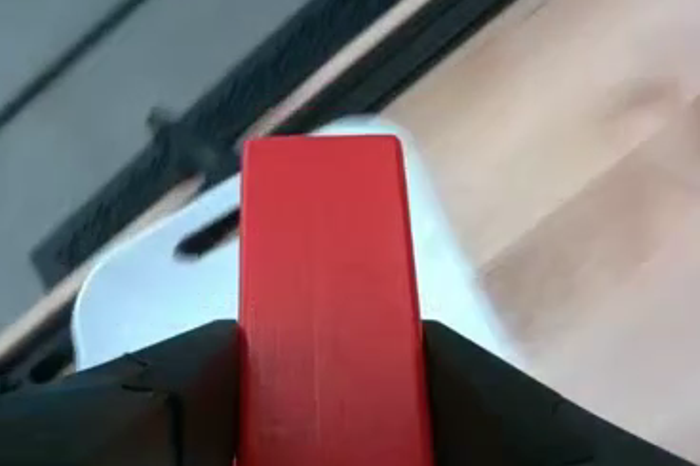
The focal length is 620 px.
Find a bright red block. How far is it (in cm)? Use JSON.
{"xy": [331, 326], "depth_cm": 9.7}
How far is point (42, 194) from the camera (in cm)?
162.7
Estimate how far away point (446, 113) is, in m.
0.297
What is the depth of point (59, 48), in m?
1.806
